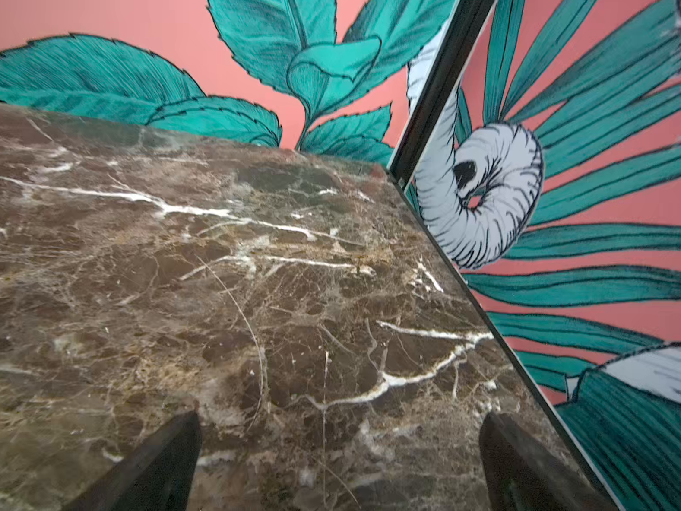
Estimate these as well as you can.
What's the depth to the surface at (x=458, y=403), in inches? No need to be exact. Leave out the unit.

8

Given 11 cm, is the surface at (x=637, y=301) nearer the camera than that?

No.

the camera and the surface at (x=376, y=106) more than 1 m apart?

No.

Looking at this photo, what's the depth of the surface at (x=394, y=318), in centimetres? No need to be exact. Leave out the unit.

25

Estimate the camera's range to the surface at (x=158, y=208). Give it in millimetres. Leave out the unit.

259

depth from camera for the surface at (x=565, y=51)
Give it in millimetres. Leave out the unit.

297

